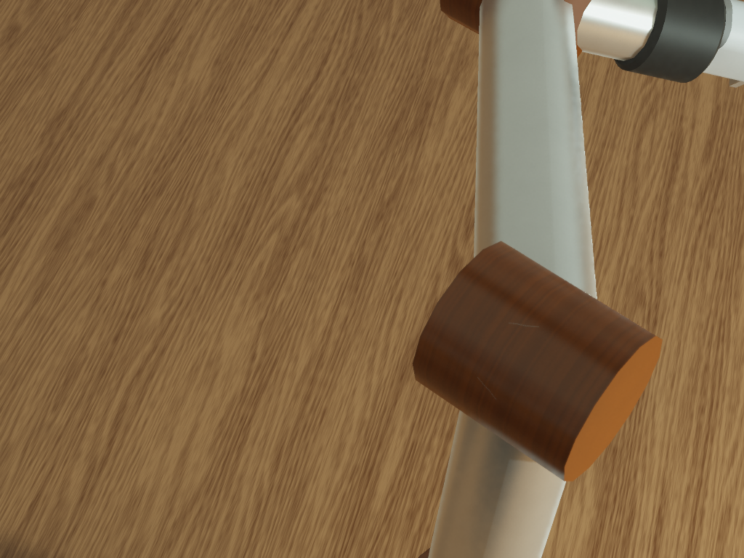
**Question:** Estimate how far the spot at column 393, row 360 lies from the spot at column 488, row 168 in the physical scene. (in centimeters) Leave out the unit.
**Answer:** 44.2

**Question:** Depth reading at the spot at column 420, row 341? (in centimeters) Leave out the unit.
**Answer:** 53.4

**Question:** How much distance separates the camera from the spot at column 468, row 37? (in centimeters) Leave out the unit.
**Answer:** 129.2

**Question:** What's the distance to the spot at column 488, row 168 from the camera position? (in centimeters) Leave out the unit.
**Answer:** 62.2

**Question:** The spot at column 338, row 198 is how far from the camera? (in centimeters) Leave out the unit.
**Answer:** 115.2

